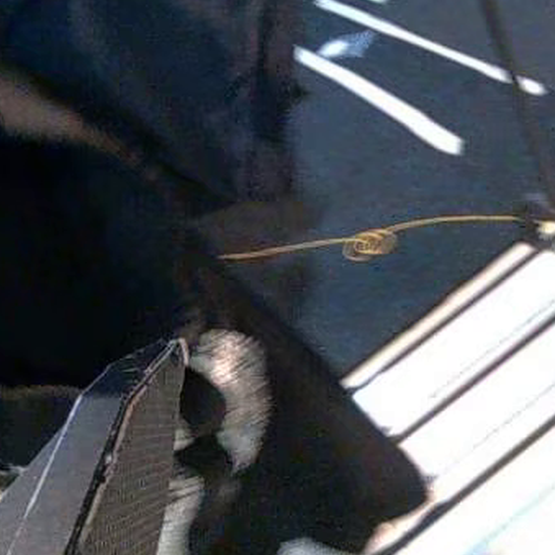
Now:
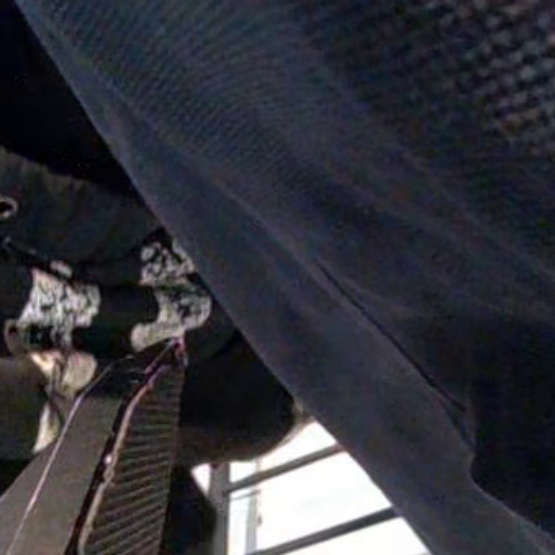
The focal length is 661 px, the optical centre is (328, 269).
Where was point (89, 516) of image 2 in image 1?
on the gripper
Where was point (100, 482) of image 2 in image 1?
on the gripper
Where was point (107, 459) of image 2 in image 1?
on the gripper
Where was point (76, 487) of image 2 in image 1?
on the gripper
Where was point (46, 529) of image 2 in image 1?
on the gripper
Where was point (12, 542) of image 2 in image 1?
on the gripper
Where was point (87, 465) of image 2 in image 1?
on the gripper
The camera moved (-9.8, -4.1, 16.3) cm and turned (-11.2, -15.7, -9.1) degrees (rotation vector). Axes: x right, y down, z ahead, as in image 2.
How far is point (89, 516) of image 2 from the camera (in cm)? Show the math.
Same point in image 1: it moves with the camera, so can't triangulate
Estimated depth ≈ 7.2 cm
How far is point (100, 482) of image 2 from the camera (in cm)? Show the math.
Same point in image 1: it moves with the camera, so can't triangulate
Estimated depth ≈ 7.5 cm
